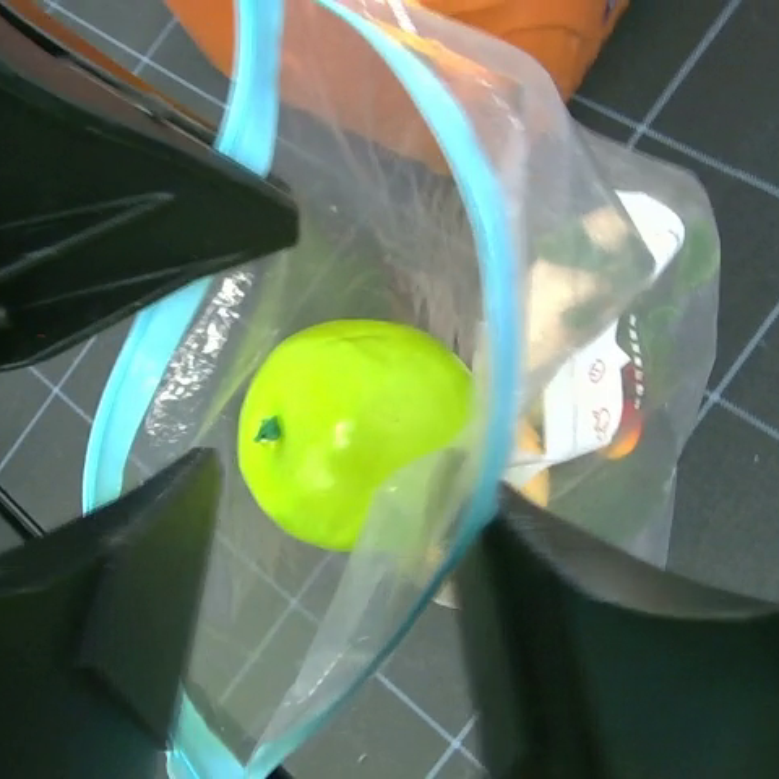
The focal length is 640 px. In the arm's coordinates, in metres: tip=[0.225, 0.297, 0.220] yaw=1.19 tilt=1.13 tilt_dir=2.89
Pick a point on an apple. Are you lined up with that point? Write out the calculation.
Apple: at (352, 398)
Going straight down, the gripper lands at: (360, 479)
Error right in the image ≈ -0.002 m
Error up in the image ≈ 0.023 m
Image right, in the arm's axes = (cos(yaw), sin(yaw)) = (cos(1.19), sin(1.19)) = (0.372, 0.928)
Image up, in the arm's axes = (-sin(yaw), cos(yaw)) = (-0.928, 0.372)
Move = error right * image right + error up * image up = -0.002 * (0.372, 0.928) + 0.023 * (-0.928, 0.372) = (-0.022, 0.007) m
Goal = tip + move = (0.225, 0.297) + (-0.022, 0.007) = (0.203, 0.304) m
Distance to move = sqrt((-0.022)^2 + 0.007^2) = 0.023 m
Lined up (within 0.02 m)? 0.023 >= 0.02, so no
